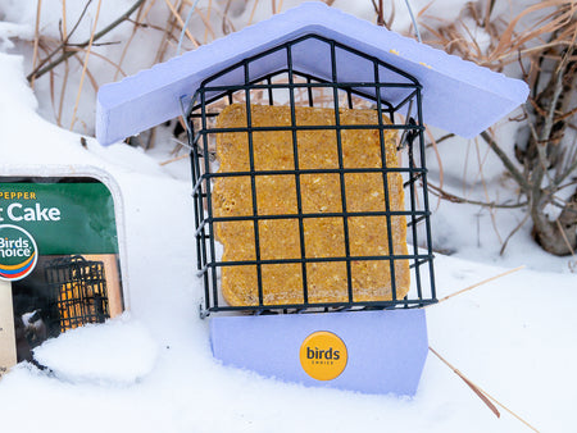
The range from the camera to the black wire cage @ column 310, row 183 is fifty-seven centimetres.
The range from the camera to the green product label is fifty-six centimetres.
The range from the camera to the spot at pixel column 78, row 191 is fifty-seven centimetres.
